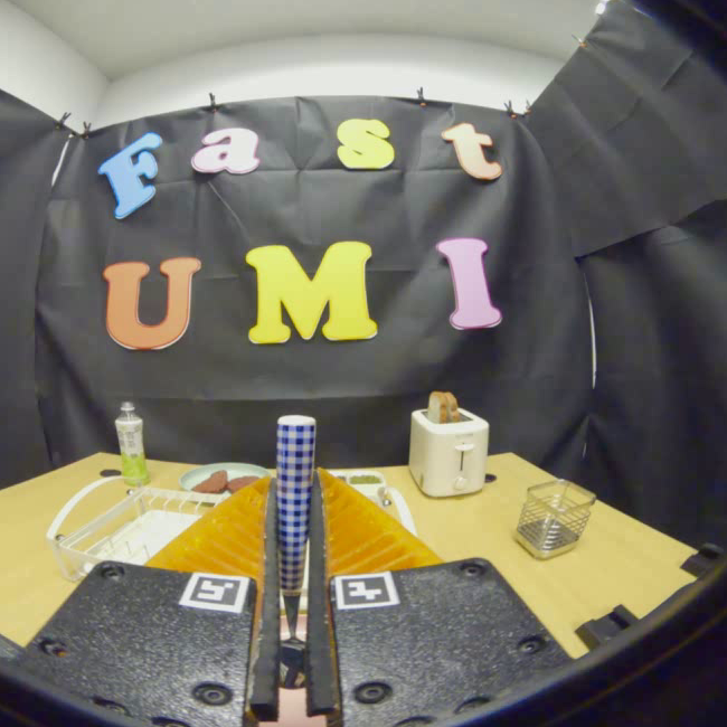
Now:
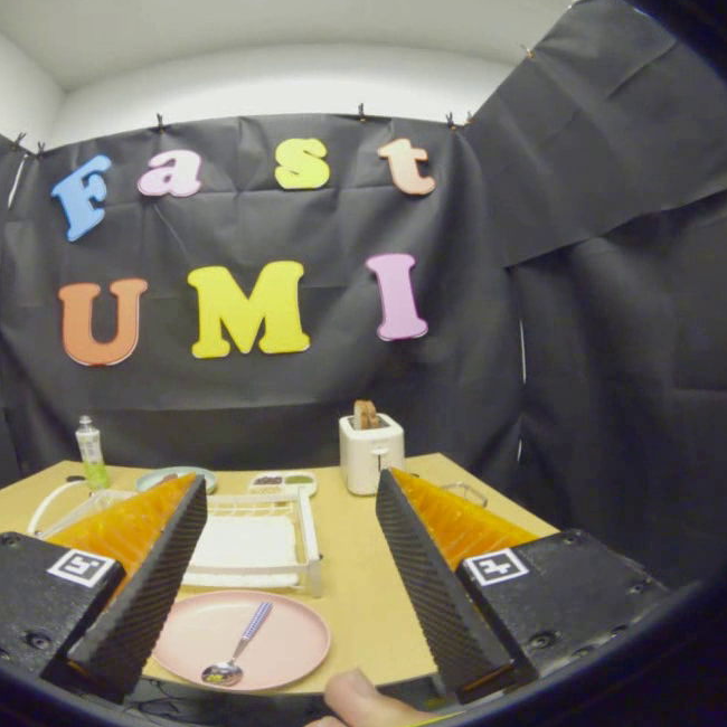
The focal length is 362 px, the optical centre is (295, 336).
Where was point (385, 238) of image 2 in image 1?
[454, 223]
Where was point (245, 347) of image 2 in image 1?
[307, 332]
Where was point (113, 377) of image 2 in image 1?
[160, 362]
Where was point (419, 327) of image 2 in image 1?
[494, 316]
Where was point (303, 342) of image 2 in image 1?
[370, 329]
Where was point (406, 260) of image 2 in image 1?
[478, 245]
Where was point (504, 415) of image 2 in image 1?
[574, 411]
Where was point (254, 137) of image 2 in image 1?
[313, 116]
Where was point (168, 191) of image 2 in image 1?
[224, 168]
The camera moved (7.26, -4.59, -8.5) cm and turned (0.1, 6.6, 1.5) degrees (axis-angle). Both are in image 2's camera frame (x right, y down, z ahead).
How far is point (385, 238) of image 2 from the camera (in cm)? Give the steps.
Same point in image 1: (454, 223)
Lens distortion: too large to triangulate
Depth ≈ 112.1 cm
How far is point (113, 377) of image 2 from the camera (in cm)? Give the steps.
Same point in image 1: (160, 362)
Lens distortion: too large to triangulate
Depth ≈ 101.7 cm
